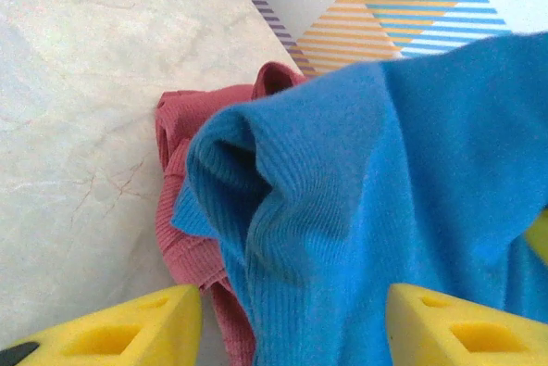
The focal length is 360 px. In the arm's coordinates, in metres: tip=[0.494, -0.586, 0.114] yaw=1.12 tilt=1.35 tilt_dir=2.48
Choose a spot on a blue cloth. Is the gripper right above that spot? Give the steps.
Blue cloth: at (324, 206)
Going straight down, the gripper lands at: (293, 303)
Gap right in the picture ≈ -0.009 m, ignoring height (the point only appears right of the landing spot because of the viewpoint)
Gap up in the picture ≈ 0.014 m
Picture right, in the arm's axes = (cos(yaw), sin(yaw)) = (cos(1.12), sin(1.12)) = (0.436, 0.900)
Picture up, in the arm's axes = (-sin(yaw), cos(yaw)) = (-0.900, 0.436)
Move = gap right × picture right + gap up × picture up = -0.009 × (0.436, 0.900) + 0.014 × (-0.900, 0.436) = (-0.017, -0.002) m
New position = tip + move = (0.494, -0.586) + (-0.017, -0.002) = (0.477, -0.588) m
Distance to move = √((-0.017)² + (-0.002)²) = 0.017 m
Lined up (within 0.02 m)? 0.017 < 0.02, so yes
